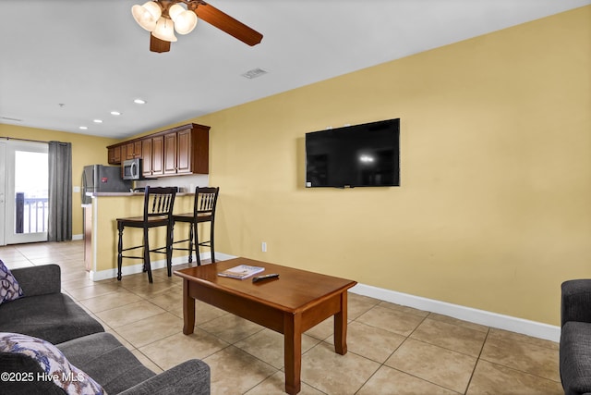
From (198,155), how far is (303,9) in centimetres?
325

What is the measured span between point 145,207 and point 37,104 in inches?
109

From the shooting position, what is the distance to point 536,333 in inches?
91.4

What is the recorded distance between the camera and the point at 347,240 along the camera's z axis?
3.39 metres

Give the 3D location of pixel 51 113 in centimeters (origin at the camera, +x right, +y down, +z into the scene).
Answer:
(-403, -139, 500)

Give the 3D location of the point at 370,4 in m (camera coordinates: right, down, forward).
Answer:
(0.54, -1.39, 2.19)

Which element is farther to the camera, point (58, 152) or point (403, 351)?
point (58, 152)

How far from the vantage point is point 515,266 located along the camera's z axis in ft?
7.95

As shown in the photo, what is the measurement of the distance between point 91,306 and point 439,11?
3.92 meters

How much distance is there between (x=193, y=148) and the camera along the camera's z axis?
193 inches

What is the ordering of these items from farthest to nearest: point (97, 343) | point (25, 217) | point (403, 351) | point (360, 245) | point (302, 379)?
point (25, 217)
point (360, 245)
point (403, 351)
point (302, 379)
point (97, 343)

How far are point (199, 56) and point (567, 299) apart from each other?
3356 millimetres

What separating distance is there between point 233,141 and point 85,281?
265cm

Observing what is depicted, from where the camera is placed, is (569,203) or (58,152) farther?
(58,152)

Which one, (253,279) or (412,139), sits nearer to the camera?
(253,279)

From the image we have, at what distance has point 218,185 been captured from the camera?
16.1ft

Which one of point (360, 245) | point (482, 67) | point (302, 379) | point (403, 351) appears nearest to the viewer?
point (302, 379)

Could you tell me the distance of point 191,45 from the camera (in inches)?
109

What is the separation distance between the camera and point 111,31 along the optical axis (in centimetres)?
252

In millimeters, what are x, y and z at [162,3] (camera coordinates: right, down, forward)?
(-765, -1111, 1738)

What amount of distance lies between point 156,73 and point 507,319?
4.14 meters

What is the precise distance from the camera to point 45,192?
639 cm

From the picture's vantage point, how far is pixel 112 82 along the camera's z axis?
367 centimetres
